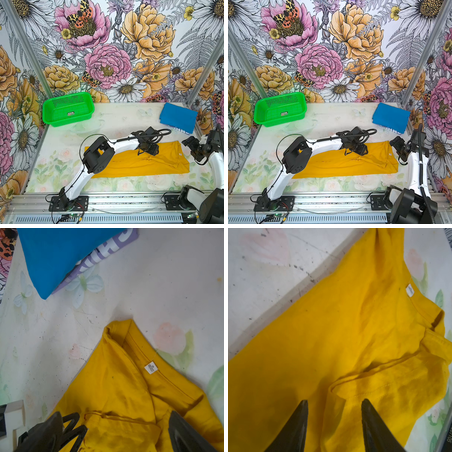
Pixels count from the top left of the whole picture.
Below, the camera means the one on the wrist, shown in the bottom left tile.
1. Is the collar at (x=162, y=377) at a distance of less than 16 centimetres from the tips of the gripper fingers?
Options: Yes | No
Yes
